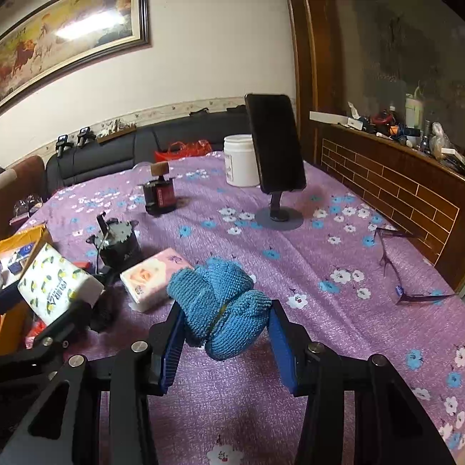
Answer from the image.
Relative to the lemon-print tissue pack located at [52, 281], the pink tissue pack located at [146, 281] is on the right in the image.
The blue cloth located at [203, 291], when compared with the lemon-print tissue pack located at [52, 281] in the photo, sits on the right.
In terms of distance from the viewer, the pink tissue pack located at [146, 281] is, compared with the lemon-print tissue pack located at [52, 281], farther.
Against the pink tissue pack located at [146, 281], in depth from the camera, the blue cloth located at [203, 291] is closer.
